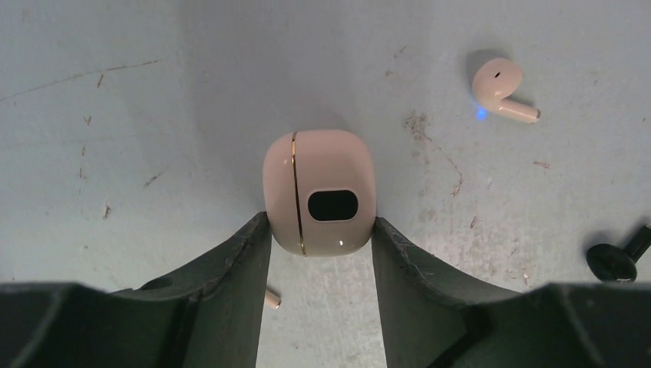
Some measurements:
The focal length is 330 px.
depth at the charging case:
124 millimetres
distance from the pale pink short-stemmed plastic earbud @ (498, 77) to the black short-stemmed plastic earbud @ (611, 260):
95 millimetres
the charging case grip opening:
44 millimetres
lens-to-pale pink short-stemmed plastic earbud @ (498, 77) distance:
123 millimetres
